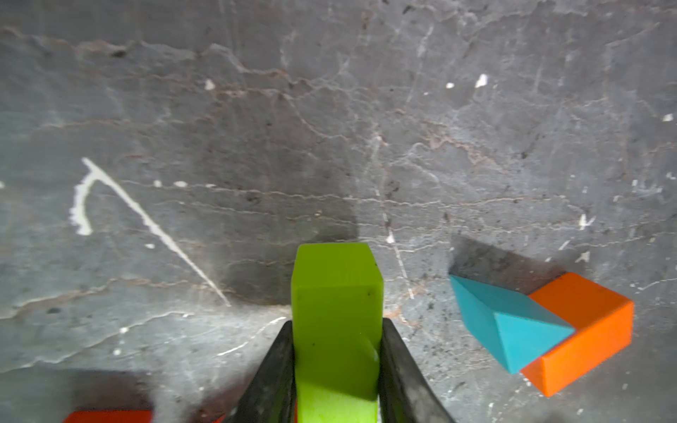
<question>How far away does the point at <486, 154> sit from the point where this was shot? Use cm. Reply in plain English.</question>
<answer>The camera sees the point at <486, 154> at a depth of 11.5 cm.</answer>
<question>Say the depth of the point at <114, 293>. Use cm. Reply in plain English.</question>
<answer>From the viewpoint of this photo, the point at <114, 293> is 8.9 cm away.</answer>
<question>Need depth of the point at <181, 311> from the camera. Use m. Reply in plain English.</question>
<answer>The distance between the lens and the point at <181, 311> is 0.096 m.</answer>
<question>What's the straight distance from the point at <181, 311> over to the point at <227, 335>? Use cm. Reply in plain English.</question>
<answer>Taking depth into account, the point at <181, 311> and the point at <227, 335> are 2.2 cm apart.</answer>
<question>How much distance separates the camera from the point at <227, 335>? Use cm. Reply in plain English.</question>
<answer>From the lens, the point at <227, 335> is about 10.3 cm away.</answer>
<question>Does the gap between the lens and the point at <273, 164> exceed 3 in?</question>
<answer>yes</answer>
